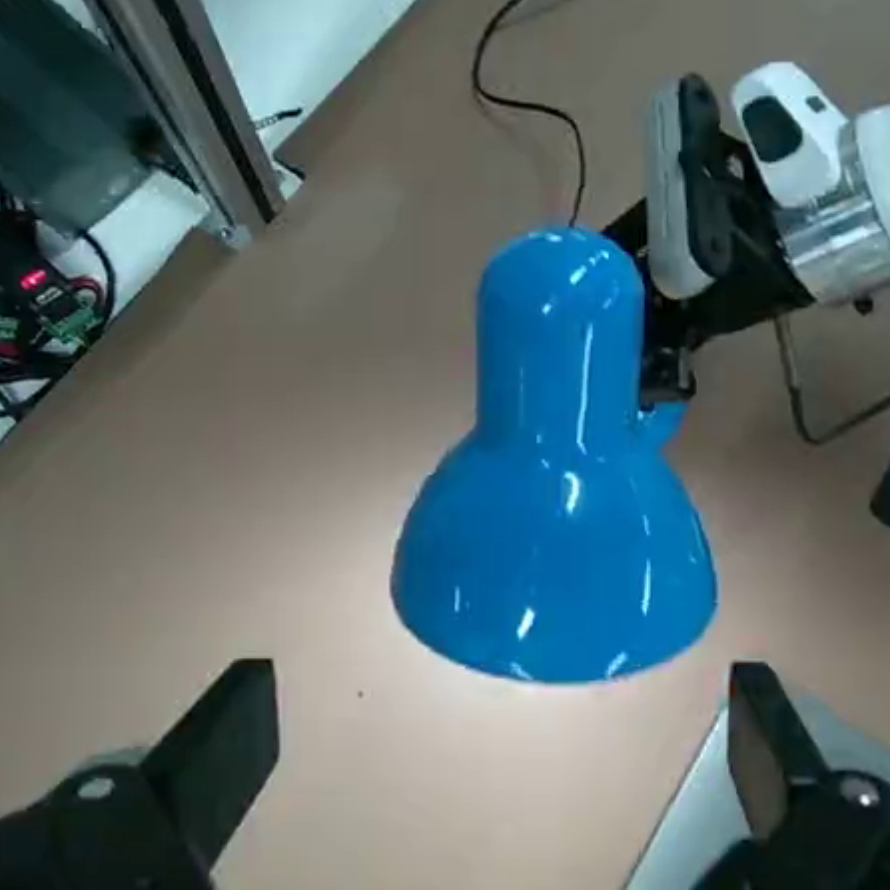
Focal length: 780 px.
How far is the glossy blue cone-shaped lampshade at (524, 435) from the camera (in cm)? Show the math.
Actual span ~ 13.2 cm
Edge pixels: (491, 261), (571, 681)
Span in pixels = sqrt((571 - 491)**2 + (681 - 261)**2) = 428 px
Distance = focal length * actual span / span in pixels = 780 * 13.2 / 428 = 24.1 cm
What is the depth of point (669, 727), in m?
0.525
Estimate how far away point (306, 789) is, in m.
0.493
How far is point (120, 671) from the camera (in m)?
0.497
